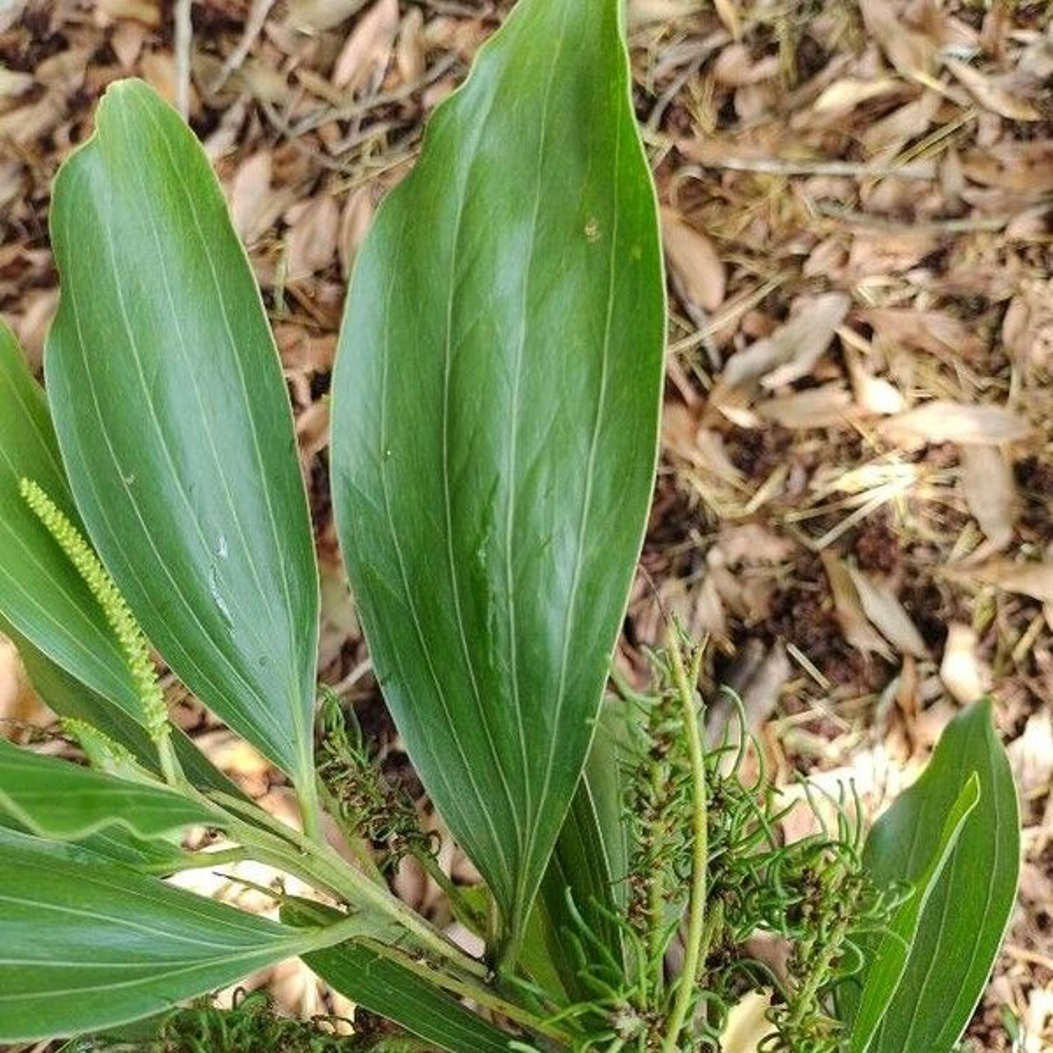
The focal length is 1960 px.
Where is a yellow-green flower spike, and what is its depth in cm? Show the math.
Location: (106, 602)
Endpoints: (28, 479), (169, 729)
Size in the image = sqrt((169 - 28)^2 + (729 - 479)^2) = 287 px
Physical size ≈ 6.1 cm
Depth = focal length * physical size / size in the image = 1960 * 6.1 / 287 = 41.7 cm
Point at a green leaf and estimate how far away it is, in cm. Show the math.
Location: (183, 423)
Endpoints: (109, 92), (304, 787)
Size in the image = sqrt((304 - 109)^2 + (787 - 92)^2) = 722 px
Physical size ≈ 18.9 cm
Depth = focal length * physical size / size in the image = 1960 * 18.9 / 722 = 51.3 cm
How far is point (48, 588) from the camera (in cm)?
49.1
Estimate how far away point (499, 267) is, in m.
0.482
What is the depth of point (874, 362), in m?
0.742
